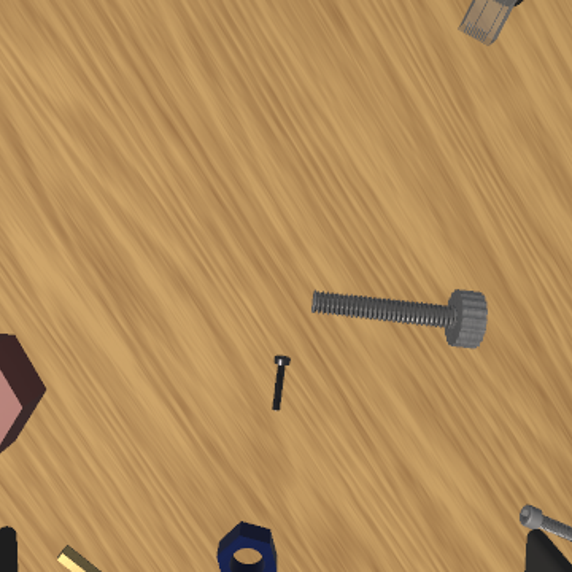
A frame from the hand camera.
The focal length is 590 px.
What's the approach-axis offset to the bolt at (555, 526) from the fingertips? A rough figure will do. Approx. 11 cm
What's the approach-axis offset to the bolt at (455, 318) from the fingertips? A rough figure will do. Approx. 10 cm
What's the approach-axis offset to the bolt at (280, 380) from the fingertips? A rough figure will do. Approx. 11 cm
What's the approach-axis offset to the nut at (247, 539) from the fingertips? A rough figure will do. Approx. 11 cm
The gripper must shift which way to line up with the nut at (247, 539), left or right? Left
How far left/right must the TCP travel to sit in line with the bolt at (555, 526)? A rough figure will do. Right 10 cm
